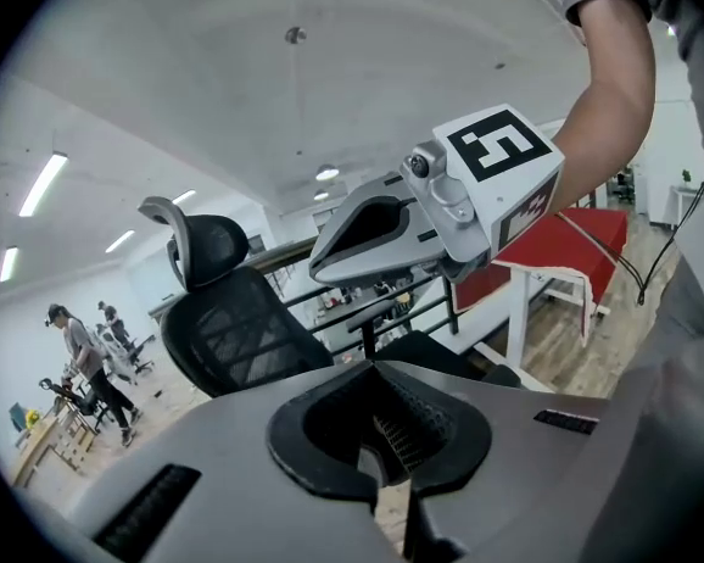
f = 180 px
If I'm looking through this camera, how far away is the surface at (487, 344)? 119 centimetres
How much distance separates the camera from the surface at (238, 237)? 56 centimetres
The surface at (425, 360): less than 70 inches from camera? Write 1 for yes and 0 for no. 1
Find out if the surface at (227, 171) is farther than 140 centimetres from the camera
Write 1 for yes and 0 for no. 1
